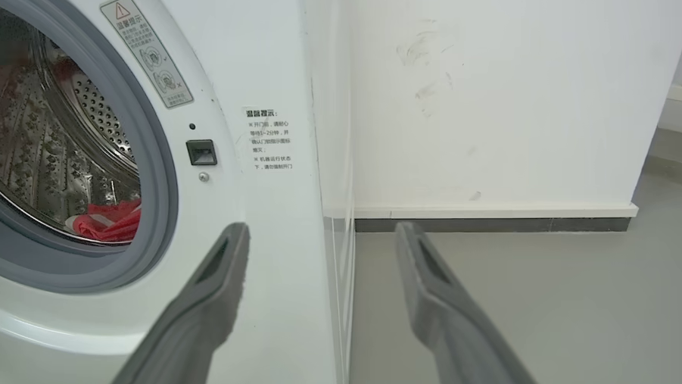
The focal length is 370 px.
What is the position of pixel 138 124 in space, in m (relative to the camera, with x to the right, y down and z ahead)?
(-0.166, -0.055, 0.297)

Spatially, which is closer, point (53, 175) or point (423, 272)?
point (423, 272)

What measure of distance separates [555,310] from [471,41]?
56.7 cm

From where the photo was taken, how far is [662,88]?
795mm

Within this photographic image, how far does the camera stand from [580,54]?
0.78 m

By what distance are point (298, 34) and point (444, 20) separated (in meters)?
0.63

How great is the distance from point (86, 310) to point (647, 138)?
109.2 centimetres

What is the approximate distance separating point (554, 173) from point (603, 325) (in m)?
0.35

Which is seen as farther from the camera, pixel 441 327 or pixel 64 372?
pixel 64 372

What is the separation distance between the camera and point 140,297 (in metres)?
0.40

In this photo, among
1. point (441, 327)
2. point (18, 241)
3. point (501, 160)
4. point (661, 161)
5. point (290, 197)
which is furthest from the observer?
point (661, 161)

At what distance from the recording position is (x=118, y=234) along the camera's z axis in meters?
0.48

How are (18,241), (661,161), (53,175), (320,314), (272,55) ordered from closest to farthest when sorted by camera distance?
(272,55)
(320,314)
(18,241)
(53,175)
(661,161)

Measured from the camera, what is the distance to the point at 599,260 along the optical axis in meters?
0.88

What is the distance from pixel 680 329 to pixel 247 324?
802 mm

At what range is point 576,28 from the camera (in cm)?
76.3

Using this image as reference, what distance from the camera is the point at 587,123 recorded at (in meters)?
0.84

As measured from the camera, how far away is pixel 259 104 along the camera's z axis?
0.26 meters

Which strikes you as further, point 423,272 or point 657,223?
point 657,223

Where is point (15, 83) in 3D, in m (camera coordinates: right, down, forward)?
(-0.565, -0.190, 0.609)

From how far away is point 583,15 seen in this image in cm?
75.1

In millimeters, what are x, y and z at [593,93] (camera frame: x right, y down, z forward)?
(523, -205, 815)

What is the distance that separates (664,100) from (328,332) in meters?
0.87
